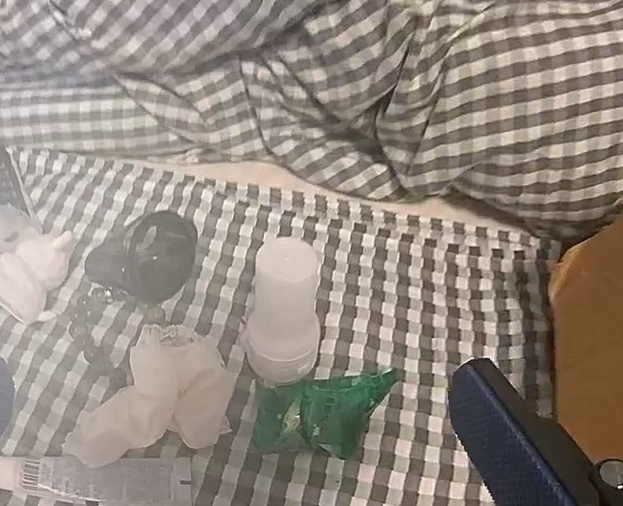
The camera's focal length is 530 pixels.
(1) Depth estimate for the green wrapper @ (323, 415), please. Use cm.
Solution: The depth of the green wrapper @ (323, 415) is 27.7 centimeters.
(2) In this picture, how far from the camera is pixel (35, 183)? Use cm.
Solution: The distance between the camera and pixel (35, 183) comes out to 40.8 centimeters.
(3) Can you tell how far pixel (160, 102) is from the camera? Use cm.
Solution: In this image, the depth of pixel (160, 102) is roughly 40.9 centimeters.
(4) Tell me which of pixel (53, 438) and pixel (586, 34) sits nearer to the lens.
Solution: Comparing how far pixel (53, 438) and pixel (586, 34) are from the camera, the nearer is pixel (53, 438).
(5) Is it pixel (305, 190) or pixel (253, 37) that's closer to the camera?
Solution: Between pixel (305, 190) and pixel (253, 37), the lens is nearest to pixel (253, 37).
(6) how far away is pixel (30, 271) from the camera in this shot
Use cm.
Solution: Pixel (30, 271) is at a depth of 30.9 centimeters.
